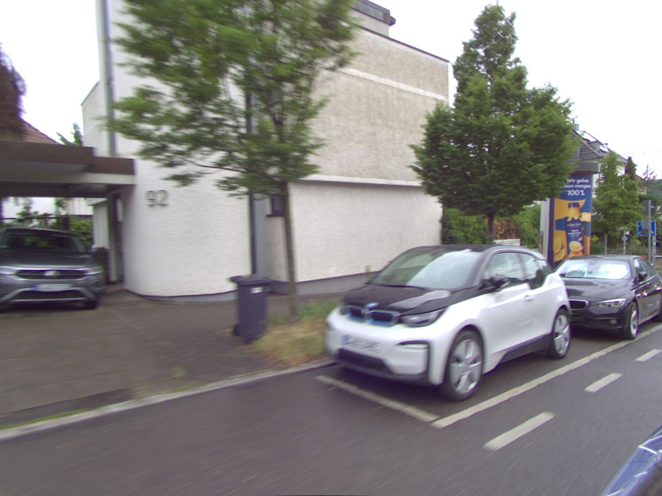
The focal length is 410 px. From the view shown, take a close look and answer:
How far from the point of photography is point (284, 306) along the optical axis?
8773 mm

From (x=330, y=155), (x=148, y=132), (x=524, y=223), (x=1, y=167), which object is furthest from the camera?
(x=524, y=223)

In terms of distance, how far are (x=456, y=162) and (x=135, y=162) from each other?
7109 mm

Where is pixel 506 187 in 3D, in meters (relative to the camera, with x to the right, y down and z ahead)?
(3.76, -1.25, 8.89)

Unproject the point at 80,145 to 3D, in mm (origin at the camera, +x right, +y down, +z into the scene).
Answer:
(-4611, -1821, 7429)

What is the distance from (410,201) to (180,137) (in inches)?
382

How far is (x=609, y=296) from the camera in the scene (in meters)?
7.12

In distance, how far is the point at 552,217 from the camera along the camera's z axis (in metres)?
12.6

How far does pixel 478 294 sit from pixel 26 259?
7.16 metres

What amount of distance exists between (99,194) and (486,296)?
10784 millimetres

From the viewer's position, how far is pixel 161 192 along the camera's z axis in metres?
8.75

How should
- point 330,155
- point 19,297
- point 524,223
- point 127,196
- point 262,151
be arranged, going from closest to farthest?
1. point 262,151
2. point 19,297
3. point 127,196
4. point 330,155
5. point 524,223

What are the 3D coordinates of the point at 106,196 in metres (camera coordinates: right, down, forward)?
(-6.24, -1.39, 11.28)

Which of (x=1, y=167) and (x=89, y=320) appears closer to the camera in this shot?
(x=89, y=320)

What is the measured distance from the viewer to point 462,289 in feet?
14.6

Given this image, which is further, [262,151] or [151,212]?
[151,212]

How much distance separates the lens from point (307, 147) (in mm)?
5026

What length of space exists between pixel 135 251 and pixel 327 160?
17.1 feet

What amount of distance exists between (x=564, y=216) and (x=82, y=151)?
12578mm

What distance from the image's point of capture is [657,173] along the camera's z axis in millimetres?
41224

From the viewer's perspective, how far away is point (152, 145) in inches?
213

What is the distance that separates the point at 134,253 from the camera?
939cm

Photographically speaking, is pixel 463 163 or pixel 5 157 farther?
pixel 463 163
